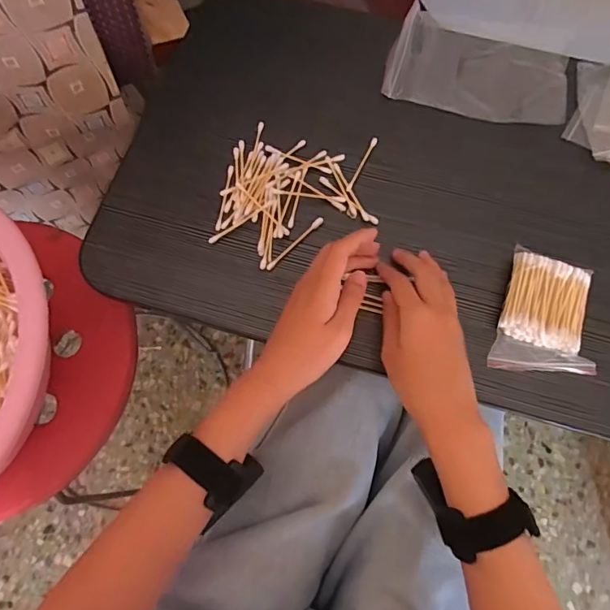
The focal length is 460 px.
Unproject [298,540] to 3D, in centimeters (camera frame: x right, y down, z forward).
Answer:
(-0.5, 19.9, 39.1)

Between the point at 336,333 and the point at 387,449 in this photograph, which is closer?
the point at 336,333

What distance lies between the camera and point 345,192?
43.8cm

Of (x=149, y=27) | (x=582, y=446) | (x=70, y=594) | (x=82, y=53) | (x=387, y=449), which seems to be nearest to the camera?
(x=70, y=594)

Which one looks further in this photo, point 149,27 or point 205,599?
point 149,27

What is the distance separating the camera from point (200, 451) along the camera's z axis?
1.049 ft

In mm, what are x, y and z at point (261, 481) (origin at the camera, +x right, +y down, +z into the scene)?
(-37, 150, 395)

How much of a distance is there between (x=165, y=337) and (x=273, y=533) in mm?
600

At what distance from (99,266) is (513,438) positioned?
763mm

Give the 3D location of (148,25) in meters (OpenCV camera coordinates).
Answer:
(-0.200, -0.357, 0.594)

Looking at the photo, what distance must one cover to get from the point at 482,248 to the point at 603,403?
0.166 m

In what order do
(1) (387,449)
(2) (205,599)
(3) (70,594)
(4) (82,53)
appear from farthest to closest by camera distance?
(4) (82,53) > (1) (387,449) > (2) (205,599) > (3) (70,594)

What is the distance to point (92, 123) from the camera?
59.5 cm

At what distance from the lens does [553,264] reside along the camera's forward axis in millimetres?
392

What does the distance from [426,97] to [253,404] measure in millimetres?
359

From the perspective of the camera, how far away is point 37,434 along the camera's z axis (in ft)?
1.429

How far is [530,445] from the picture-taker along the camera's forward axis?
840mm

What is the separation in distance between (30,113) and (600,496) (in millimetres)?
1051

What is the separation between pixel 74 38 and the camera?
49.6 cm

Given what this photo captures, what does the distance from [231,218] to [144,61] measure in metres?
0.287

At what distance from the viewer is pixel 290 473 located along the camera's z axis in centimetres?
39.6

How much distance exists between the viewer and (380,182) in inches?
17.89

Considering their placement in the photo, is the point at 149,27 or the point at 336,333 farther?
the point at 149,27
